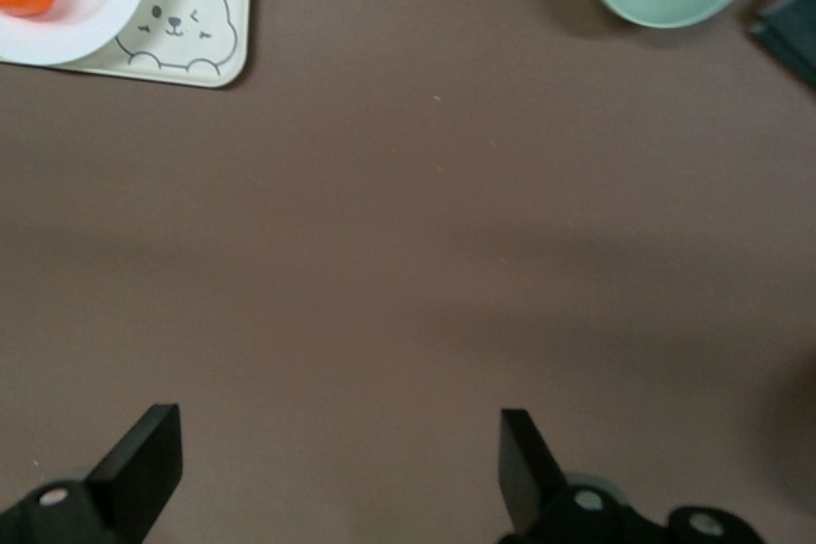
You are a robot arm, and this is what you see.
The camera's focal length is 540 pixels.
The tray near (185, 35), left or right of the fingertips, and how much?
From here, 6.4 inches to the left.
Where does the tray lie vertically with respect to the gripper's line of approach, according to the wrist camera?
Nudge it 7.5 inches up.
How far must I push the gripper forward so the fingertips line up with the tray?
13.9 inches from the fingertips.
